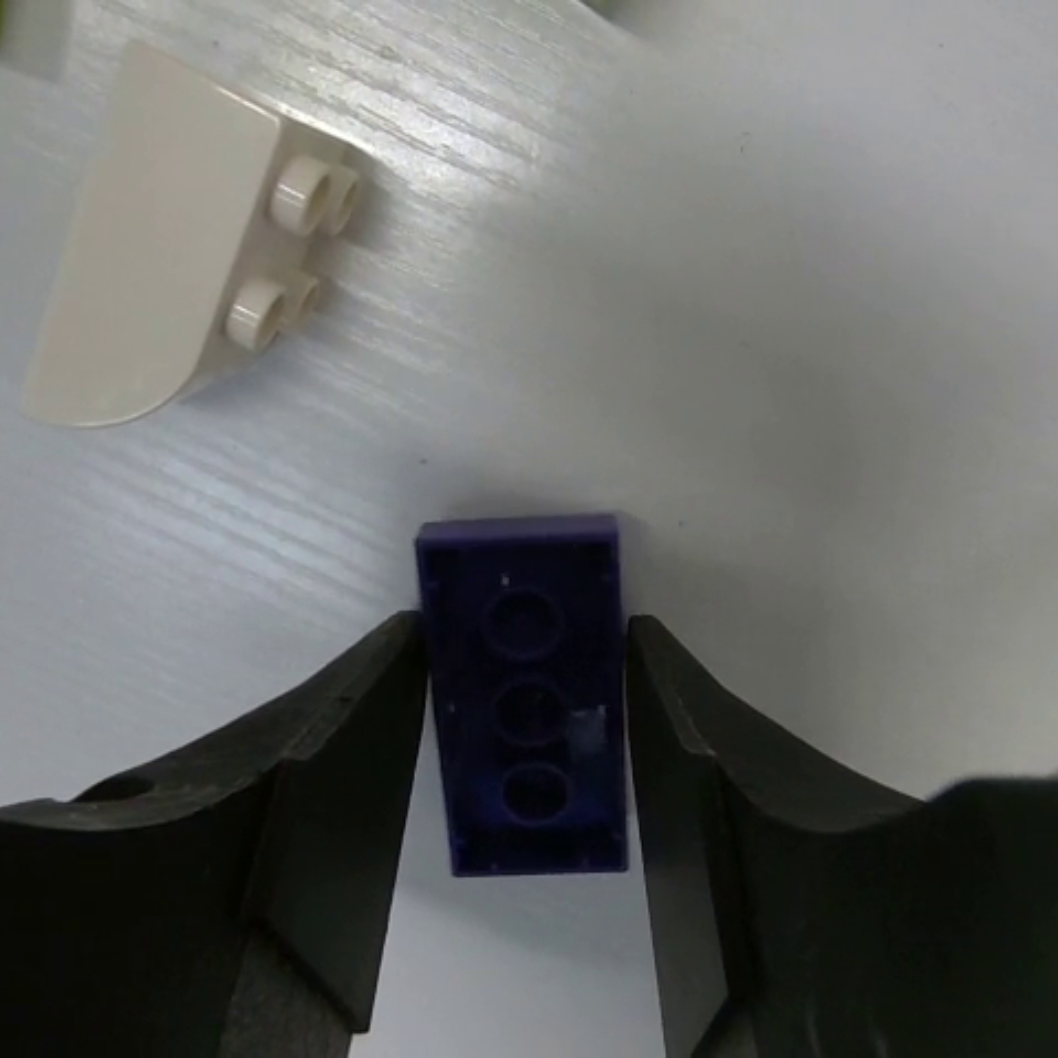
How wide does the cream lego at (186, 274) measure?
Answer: 34 millimetres
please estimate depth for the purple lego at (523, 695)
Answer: 141 millimetres
